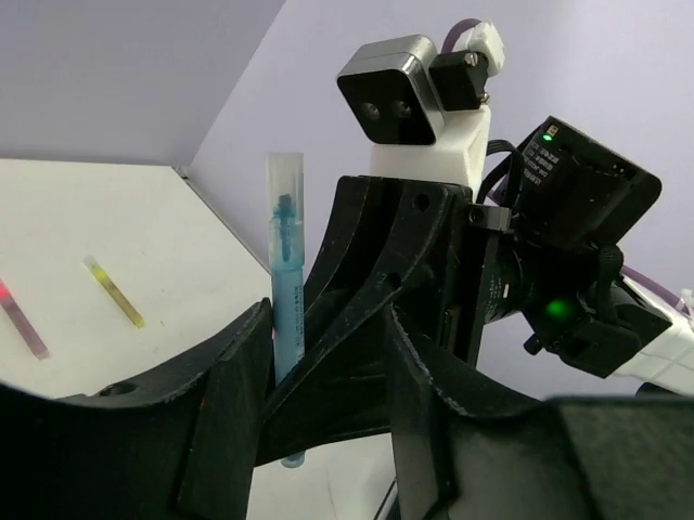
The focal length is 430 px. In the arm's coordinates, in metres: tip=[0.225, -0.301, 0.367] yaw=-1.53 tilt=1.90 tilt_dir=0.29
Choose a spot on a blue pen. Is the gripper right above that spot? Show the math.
Blue pen: at (285, 167)
Spot straight below the gripper: (310, 334)
Error right in the picture ≈ -0.040 m
Error up in the picture ≈ 0.009 m
Picture right, in the arm's axes = (cos(yaw), sin(yaw)) = (cos(-1.53), sin(-1.53)) = (0.041, -0.999)
Picture up, in the arm's axes = (-sin(yaw), cos(yaw)) = (0.999, 0.041)
Move = error right × picture right + error up × picture up = -0.040 × (0.041, -0.999) + 0.009 × (0.999, 0.041) = (0.007, 0.040) m
Target = tip + move = (0.225, -0.301) + (0.007, 0.040) = (0.232, -0.261) m
Length of the move = √(0.007² + 0.040²) = 0.041 m
Lined up (within 0.02 m)? 0.041 ≥ 0.02, so no
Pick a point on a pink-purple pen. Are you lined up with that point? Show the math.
Pink-purple pen: at (35, 343)
Spot straight below the gripper: (310, 334)
Error right in the picture ≈ -0.144 m
Error up in the picture ≈ 0.217 m (measured parallel to the ground, though from here the point appears below the landing spot)
Picture right, in the arm's axes = (cos(yaw), sin(yaw)) = (cos(-1.53), sin(-1.53)) = (0.041, -0.999)
Picture up, in the arm's axes = (-sin(yaw), cos(yaw)) = (0.999, 0.041)
Move = error right × picture right + error up × picture up = -0.144 × (0.041, -0.999) + 0.217 × (0.999, 0.041) = (0.211, 0.153) m
Target = tip + move = (0.225, -0.301) + (0.211, 0.153) = (0.436, -0.148) m
Length of the move = √(0.211² + 0.153²) = 0.261 m
Lined up (within 0.02 m)? 0.261 ≥ 0.02, so no
